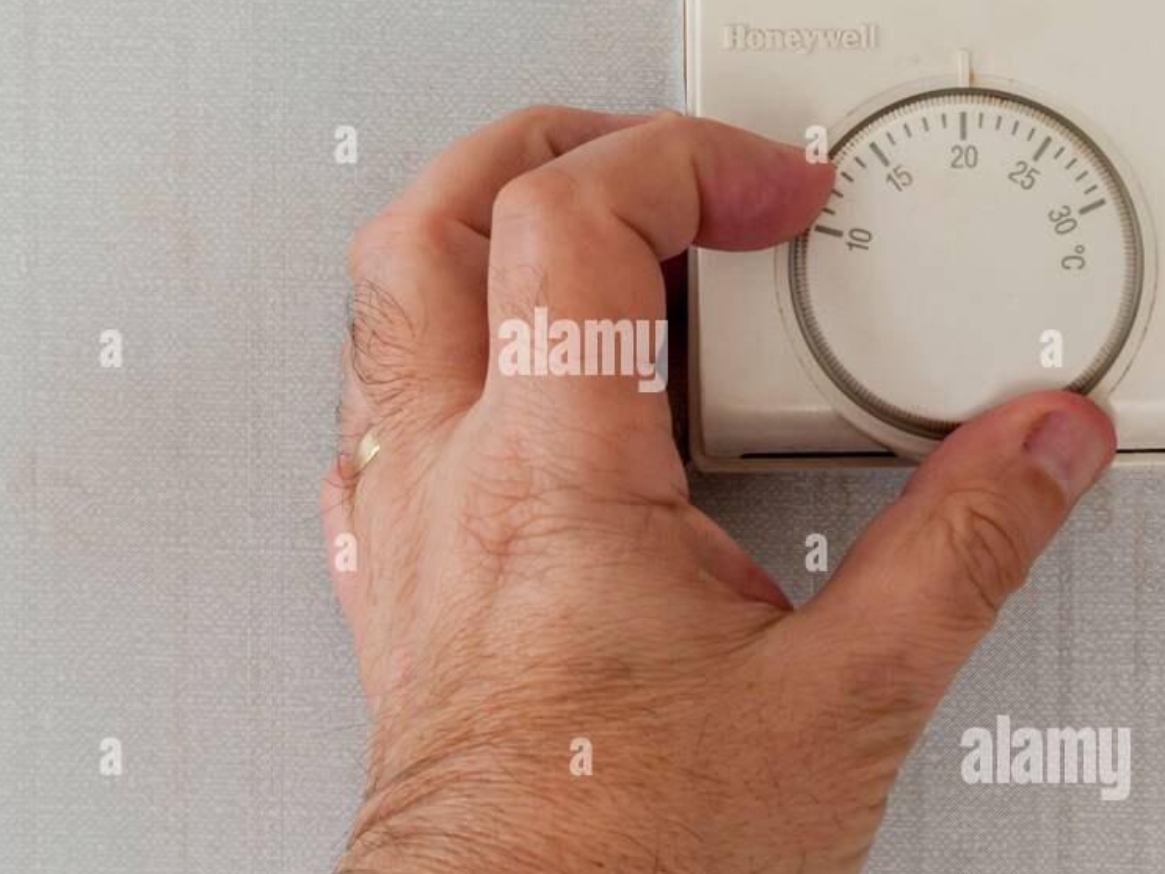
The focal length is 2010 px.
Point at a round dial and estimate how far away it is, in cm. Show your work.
Position in the image: (965, 262)
Endpoints: (814, 372), (1104, 157)
Size in the image = sqrt((1104 - 814)^2 + (372 - 157)^2) = 361 px
Physical size ≈ 5.4 cm
Depth = focal length * physical size / size in the image = 2010 * 5.4 / 361 = 30.1 cm
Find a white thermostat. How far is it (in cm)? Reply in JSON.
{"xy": [972, 178], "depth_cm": 30.0}
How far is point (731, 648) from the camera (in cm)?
27.6
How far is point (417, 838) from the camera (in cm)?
27.7
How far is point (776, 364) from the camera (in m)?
0.302
